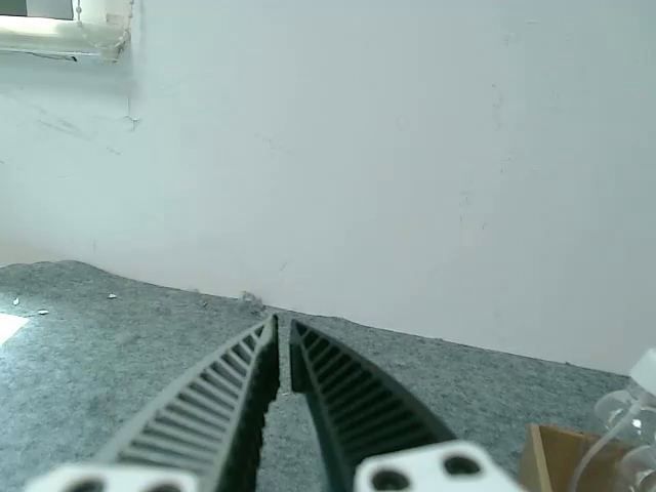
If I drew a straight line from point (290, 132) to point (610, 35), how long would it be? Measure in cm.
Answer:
Approximately 28.6cm
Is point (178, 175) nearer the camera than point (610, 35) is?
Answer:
No
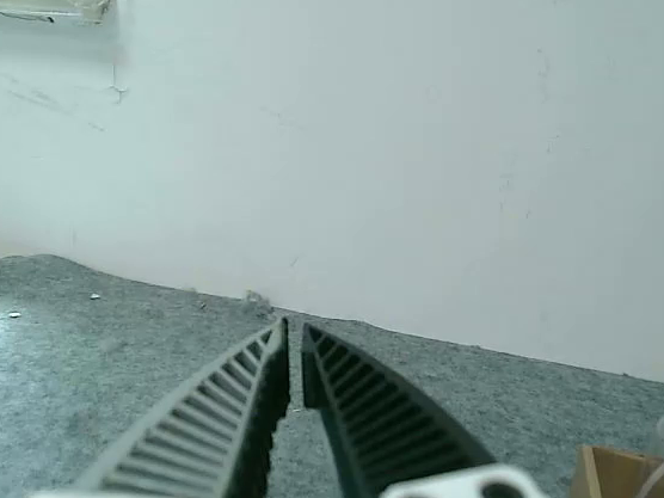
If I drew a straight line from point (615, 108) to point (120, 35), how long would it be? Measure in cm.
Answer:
Approximately 41.7cm
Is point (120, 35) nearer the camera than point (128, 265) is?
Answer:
Yes
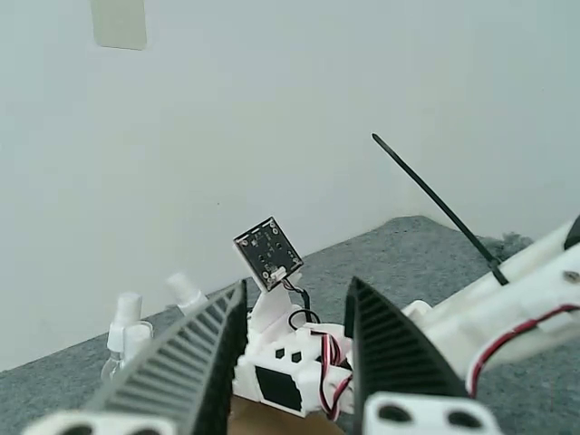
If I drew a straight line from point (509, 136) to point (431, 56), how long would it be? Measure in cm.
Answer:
Approximately 19.7cm
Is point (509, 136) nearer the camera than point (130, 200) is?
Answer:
No
